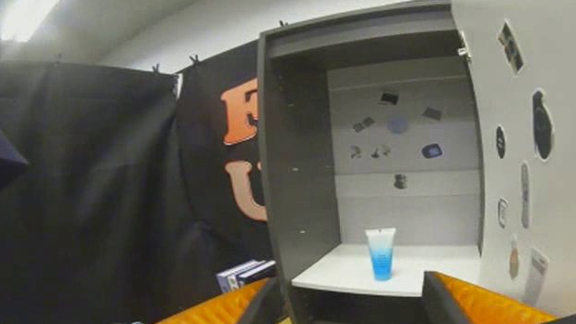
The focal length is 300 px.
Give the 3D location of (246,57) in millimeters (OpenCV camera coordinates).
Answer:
(-176, -466, 1123)

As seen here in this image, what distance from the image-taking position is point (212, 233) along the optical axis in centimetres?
109.3

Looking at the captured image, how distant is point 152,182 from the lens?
3.747ft

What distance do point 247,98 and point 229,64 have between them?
26.2 cm

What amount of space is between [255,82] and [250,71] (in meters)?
0.081

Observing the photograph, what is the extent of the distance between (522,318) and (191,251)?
1.138m

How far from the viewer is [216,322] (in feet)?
0.326

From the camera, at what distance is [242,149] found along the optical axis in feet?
3.350

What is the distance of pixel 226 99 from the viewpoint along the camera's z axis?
111.0cm

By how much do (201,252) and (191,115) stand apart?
62.2 centimetres

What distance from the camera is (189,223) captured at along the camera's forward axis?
1.119m

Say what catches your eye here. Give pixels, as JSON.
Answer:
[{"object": "tapered blue-and-white tube", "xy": [381, 253]}, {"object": "white shelf", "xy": [340, 276]}, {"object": "grey cabinet", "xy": [294, 148]}]

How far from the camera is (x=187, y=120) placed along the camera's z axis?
1.238m

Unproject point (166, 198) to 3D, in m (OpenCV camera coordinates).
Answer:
(-0.485, 0.154, 1.133)

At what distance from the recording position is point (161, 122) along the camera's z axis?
1.225 metres
